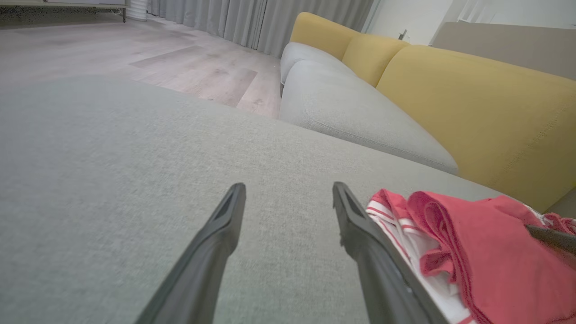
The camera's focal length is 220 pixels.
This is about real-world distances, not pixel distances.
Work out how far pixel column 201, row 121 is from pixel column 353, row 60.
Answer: roughly 222.5 cm
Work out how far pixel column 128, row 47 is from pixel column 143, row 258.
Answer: roughly 209.9 cm
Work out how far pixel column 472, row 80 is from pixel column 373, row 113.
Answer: roughly 44.6 cm
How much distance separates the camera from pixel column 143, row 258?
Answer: roughly 13.8 cm
